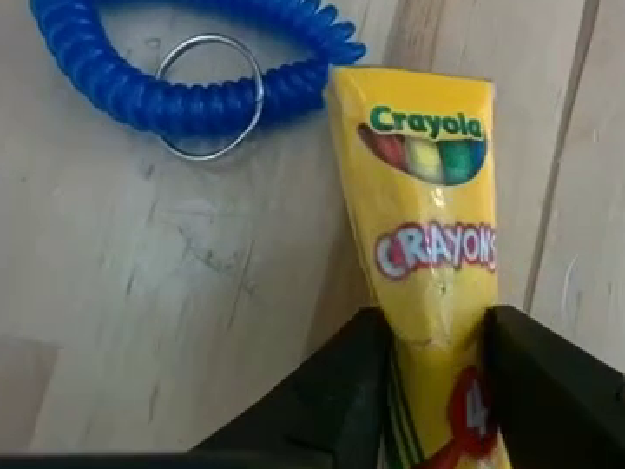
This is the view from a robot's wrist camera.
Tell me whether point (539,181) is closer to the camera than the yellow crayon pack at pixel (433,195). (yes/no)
No

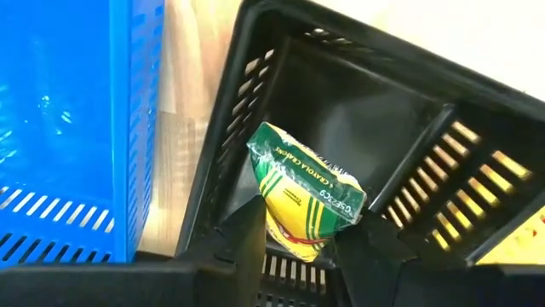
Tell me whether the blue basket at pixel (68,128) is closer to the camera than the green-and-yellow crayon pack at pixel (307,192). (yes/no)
No

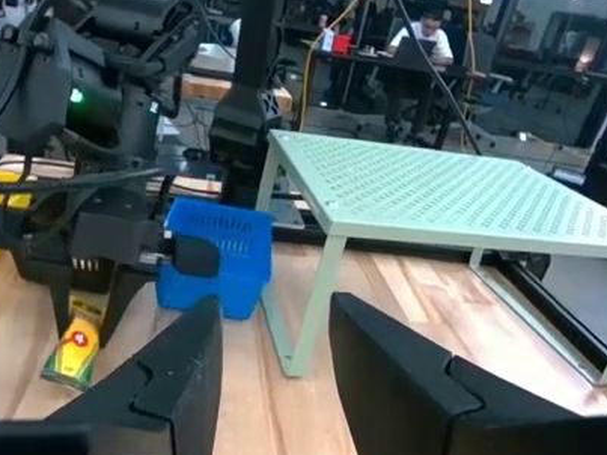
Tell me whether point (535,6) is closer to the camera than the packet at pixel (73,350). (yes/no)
No

